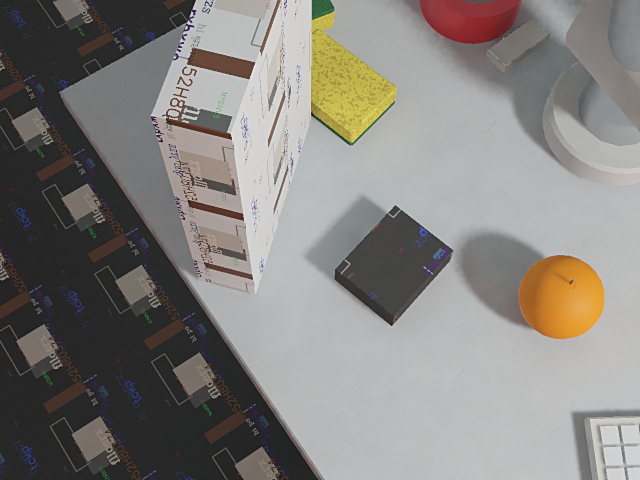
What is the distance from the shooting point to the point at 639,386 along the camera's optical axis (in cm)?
92.6

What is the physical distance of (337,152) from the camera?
102.0 centimetres

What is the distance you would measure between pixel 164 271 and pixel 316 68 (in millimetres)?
768

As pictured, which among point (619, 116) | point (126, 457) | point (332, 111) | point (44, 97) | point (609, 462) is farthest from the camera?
point (44, 97)

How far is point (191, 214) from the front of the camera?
811mm

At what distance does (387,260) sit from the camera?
942 millimetres

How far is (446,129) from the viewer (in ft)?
3.384

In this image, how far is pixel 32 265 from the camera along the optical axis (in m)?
1.706

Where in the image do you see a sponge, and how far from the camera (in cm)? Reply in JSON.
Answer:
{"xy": [346, 90], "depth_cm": 101.3}

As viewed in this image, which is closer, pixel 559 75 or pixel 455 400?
pixel 455 400

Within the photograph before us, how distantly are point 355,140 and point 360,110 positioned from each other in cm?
3.3

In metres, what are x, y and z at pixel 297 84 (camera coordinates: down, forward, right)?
(-0.140, 0.886, -0.020)

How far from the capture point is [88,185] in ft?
5.797

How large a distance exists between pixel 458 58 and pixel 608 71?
0.705 ft

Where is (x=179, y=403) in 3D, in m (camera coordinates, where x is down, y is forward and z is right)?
(0.268, 1.614, -0.231)

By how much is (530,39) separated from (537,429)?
420 millimetres

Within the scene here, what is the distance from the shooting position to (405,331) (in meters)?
0.945

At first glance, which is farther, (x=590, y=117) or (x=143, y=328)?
(x=143, y=328)
